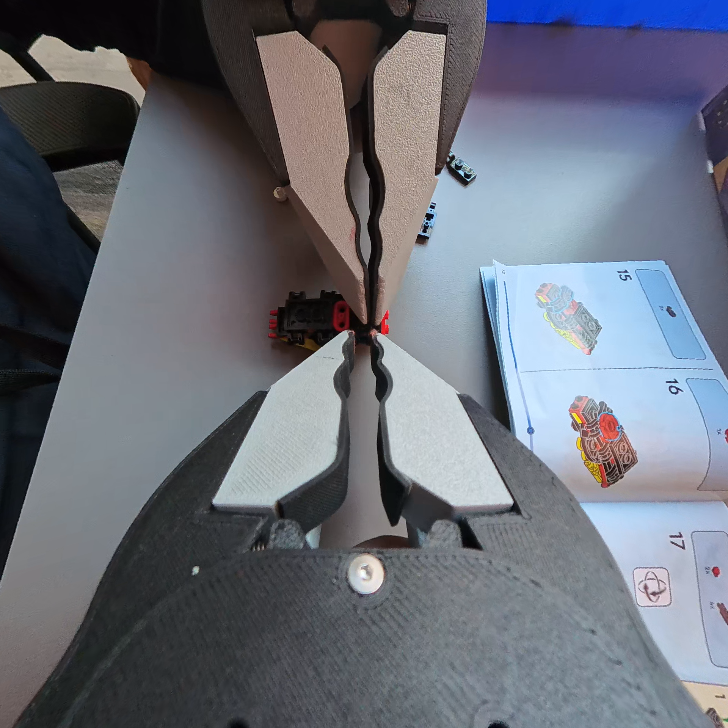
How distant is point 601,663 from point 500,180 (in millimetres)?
220

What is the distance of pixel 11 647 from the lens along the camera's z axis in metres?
0.148

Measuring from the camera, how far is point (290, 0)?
9.7cm

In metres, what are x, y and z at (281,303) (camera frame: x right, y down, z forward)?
(-0.048, -0.035, 0.179)

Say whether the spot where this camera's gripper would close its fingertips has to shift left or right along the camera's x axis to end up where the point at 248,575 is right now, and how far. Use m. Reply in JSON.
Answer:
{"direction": "left", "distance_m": 0.018}

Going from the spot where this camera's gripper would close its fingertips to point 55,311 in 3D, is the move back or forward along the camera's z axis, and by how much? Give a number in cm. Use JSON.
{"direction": "forward", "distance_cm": 5.5}

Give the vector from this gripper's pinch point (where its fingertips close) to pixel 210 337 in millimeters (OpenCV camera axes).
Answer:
(-88, -1, 24)

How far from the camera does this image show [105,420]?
6.67 inches

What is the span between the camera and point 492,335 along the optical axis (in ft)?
0.530

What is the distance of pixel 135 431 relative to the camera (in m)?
0.168

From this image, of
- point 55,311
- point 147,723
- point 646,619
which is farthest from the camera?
point 55,311

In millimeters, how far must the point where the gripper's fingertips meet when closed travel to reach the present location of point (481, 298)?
75

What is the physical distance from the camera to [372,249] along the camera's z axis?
134 mm

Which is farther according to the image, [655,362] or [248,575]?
[655,362]

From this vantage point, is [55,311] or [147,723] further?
[55,311]

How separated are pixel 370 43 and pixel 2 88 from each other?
1.293ft

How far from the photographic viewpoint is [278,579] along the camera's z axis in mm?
49

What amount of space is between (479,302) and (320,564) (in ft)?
0.521

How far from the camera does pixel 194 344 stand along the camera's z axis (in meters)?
0.176

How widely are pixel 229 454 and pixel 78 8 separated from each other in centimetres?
31.4

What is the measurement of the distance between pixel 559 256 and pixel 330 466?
183mm

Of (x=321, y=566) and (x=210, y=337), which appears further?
(x=210, y=337)

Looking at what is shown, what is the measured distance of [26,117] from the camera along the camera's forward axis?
27.5 cm

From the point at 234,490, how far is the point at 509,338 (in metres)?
0.142

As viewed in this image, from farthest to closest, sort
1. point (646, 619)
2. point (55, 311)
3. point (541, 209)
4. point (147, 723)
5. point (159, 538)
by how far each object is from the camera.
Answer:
1. point (55, 311)
2. point (541, 209)
3. point (646, 619)
4. point (159, 538)
5. point (147, 723)

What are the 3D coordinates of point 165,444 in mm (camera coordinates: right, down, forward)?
(-107, 44, 165)

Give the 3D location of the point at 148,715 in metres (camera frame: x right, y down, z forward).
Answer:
(-0.026, 0.042, 0.037)
